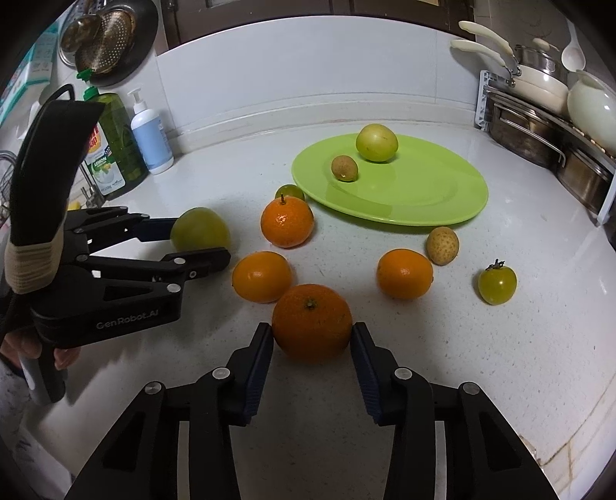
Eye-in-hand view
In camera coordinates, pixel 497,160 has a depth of 28.8 cm.
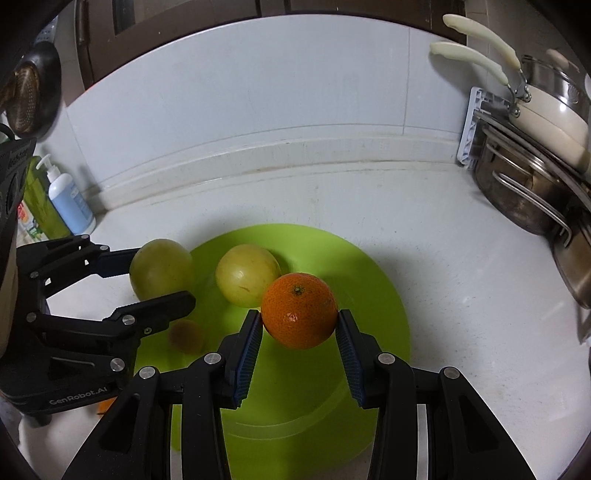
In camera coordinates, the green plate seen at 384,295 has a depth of 16.3 cm.
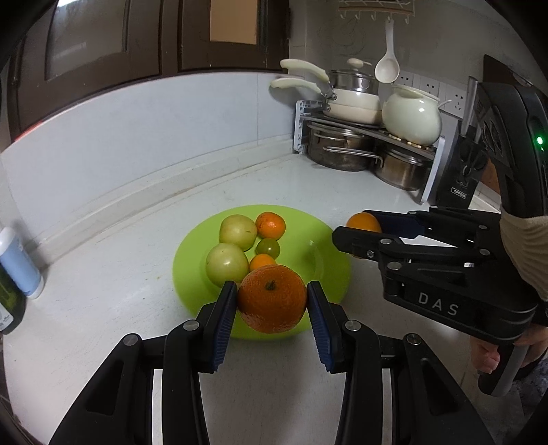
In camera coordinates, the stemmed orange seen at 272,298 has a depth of 9.9 cm.
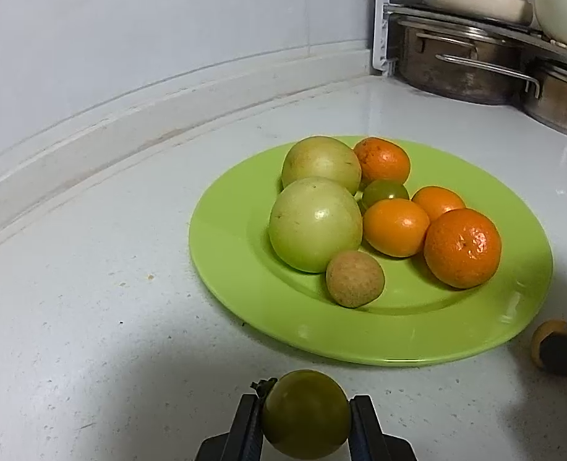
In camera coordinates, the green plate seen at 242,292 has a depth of 17.3 cm.
